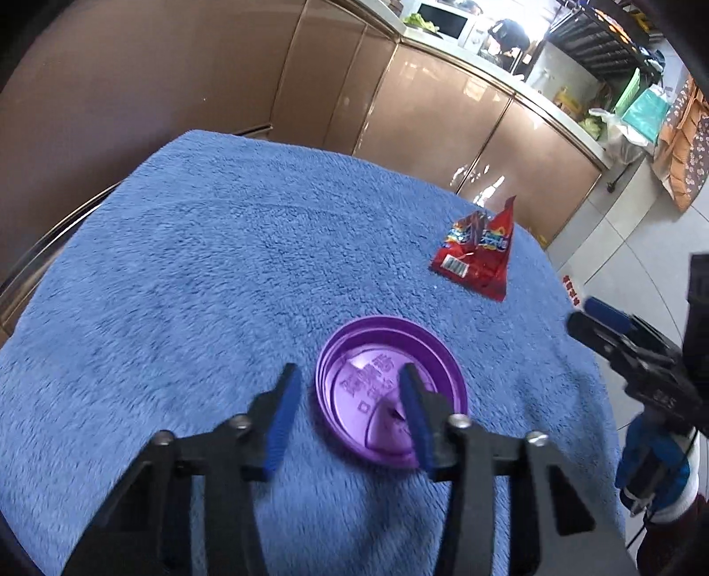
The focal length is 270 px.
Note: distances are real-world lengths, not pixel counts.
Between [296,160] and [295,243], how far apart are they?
0.14 metres

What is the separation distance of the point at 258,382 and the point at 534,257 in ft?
1.33

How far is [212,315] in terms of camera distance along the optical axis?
141 mm

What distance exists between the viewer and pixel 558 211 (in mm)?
800

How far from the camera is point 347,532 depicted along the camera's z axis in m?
0.09

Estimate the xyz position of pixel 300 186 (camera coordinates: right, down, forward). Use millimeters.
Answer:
(-50, -109, 248)

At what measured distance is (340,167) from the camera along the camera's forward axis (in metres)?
0.30

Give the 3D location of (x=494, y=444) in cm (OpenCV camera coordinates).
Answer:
(4.6, 4.7, 7.0)

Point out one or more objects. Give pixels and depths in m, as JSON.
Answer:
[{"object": "purple cup lid", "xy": [389, 392], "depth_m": 0.143}, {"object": "blue fleece cloth", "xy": [221, 265], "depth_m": 0.163}]

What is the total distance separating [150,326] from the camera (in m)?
0.12

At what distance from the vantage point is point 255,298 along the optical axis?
15.8 cm

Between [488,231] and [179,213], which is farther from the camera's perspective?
[488,231]

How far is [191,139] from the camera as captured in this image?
0.25 m

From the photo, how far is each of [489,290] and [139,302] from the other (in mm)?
278

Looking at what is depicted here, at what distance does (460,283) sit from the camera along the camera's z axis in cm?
23.3

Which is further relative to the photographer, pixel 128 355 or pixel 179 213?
pixel 179 213

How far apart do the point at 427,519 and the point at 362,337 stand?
110 mm

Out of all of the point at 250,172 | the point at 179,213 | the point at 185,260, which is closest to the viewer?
the point at 185,260
